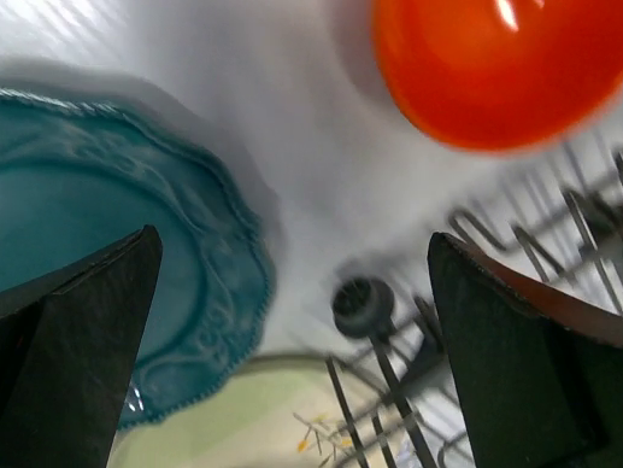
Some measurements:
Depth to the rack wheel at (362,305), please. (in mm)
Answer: 239
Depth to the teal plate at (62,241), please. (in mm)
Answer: 215
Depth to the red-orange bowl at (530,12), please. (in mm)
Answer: 188
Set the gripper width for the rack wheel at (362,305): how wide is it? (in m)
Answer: 0.032
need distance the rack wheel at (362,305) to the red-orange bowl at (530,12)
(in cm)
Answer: 15.3
